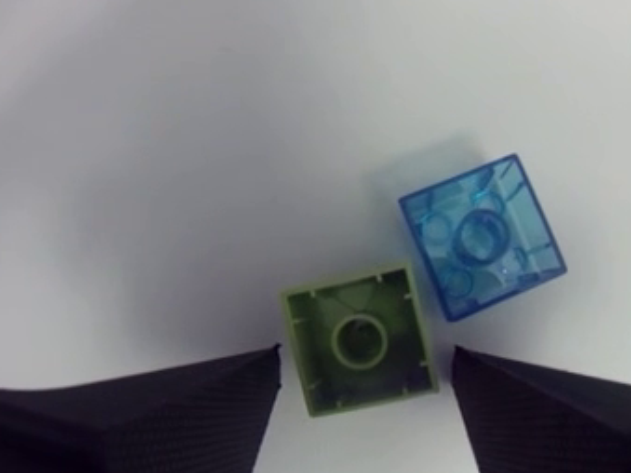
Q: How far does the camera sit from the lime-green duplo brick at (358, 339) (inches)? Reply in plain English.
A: From the lens, the lime-green duplo brick at (358, 339) is about 4.0 inches away.
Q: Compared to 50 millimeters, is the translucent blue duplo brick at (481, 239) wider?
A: No
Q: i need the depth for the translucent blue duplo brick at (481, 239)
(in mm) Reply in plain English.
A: The translucent blue duplo brick at (481, 239) has a depth from the camera of 98 millimeters.
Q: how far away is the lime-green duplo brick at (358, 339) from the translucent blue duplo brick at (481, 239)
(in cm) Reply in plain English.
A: Between the translucent blue duplo brick at (481, 239) and the lime-green duplo brick at (358, 339), the distance is 3.8 centimeters.
